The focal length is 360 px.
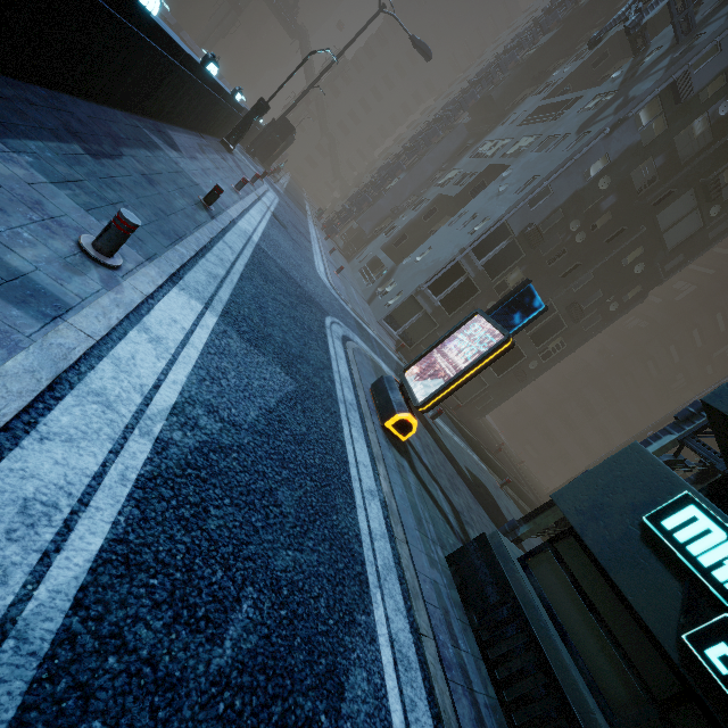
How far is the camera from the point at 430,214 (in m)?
28.6

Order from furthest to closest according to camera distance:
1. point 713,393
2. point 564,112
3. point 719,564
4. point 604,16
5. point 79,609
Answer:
point 604,16
point 564,112
point 713,393
point 719,564
point 79,609

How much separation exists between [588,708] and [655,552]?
6.25ft

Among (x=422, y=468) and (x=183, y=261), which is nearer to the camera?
(x=183, y=261)

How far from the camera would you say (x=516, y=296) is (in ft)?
38.0

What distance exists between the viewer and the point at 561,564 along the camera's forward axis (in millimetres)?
5266

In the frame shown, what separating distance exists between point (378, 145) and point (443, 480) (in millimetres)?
82656

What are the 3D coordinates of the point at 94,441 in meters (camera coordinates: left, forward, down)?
(1.96, 2.65, 0.57)

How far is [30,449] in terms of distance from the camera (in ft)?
7.55

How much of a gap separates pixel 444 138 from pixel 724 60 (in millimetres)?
18443

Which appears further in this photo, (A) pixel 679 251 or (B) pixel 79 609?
(A) pixel 679 251

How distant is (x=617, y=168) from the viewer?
1861 cm

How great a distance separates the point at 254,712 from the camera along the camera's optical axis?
90.4 inches

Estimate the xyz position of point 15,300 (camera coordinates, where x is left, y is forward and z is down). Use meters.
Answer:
(2.78, 2.90, -0.50)

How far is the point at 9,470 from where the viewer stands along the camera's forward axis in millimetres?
2145

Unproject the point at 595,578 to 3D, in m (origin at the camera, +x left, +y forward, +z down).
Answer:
(-3.17, 4.98, 2.93)

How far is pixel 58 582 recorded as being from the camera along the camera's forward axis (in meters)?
1.96

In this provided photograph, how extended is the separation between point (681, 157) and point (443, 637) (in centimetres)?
2771

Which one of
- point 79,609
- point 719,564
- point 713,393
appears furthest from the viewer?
point 713,393

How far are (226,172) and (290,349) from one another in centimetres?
1112

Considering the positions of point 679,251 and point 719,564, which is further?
point 679,251

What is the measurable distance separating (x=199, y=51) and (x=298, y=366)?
58757 mm

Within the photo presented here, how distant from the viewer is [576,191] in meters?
18.8
